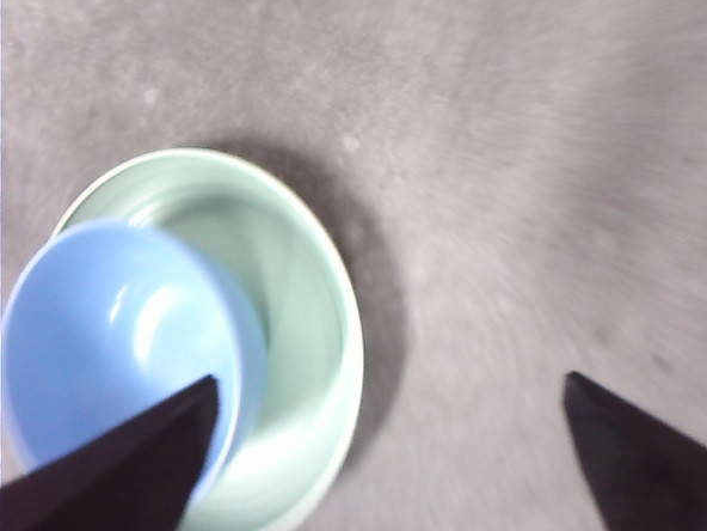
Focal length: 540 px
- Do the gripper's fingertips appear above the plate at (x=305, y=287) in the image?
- no
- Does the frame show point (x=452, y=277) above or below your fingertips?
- above
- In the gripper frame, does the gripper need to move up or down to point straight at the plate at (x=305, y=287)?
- down
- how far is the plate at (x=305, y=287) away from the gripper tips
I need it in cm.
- 14.5 centimeters
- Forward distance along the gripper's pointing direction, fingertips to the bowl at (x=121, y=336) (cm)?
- 14.8 centimeters
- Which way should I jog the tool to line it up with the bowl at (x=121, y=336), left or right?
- left
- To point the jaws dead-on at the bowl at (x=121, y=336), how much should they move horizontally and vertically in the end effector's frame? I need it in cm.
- 14.3 centimeters to the left, then 6.8 centimeters down
